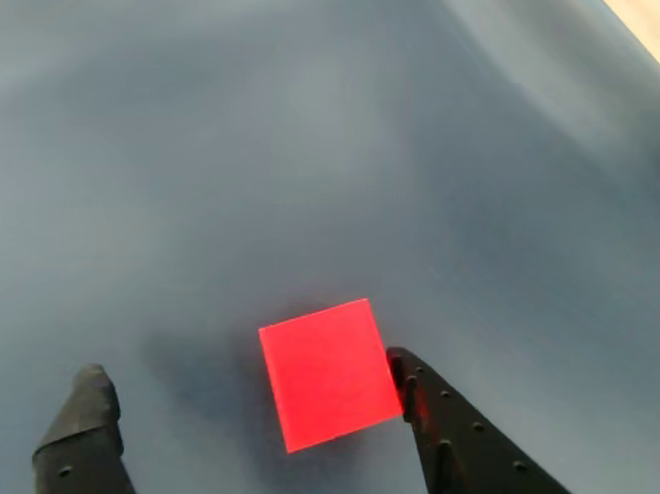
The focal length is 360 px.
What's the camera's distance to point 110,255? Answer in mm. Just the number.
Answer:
148
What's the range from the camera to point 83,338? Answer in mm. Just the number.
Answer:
140
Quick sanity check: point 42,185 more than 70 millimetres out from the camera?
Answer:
yes
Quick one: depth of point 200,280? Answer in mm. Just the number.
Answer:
147
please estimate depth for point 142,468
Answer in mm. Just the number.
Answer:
130
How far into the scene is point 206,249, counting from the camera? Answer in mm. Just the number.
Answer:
150
